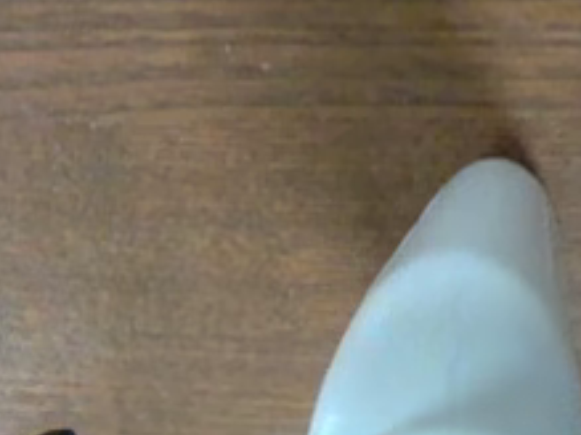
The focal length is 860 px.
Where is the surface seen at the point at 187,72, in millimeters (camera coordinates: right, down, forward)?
(-21, -31, 189)

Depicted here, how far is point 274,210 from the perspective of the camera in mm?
189

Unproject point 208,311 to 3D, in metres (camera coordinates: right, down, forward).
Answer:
(-0.017, 0.020, 0.198)

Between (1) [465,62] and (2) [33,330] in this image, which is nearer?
(1) [465,62]

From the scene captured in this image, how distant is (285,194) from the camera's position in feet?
0.617

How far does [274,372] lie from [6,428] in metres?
0.066

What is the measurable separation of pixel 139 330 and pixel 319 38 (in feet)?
0.253

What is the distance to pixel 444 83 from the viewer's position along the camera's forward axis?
0.174 meters

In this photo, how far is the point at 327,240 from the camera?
0.187 metres

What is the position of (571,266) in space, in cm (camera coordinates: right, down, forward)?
(5.9, 1.0, 17.3)

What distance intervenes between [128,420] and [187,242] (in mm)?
45

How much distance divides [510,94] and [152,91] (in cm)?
7.6

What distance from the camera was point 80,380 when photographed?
0.211 metres

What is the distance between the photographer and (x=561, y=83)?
0.547 ft

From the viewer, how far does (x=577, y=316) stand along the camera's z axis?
17.5 cm

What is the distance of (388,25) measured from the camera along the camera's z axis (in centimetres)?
17.5

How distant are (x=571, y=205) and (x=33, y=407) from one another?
5.16 inches

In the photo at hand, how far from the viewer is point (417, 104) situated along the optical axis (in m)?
0.176

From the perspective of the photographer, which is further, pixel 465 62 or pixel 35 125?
pixel 35 125

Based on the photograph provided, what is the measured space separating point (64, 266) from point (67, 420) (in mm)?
36
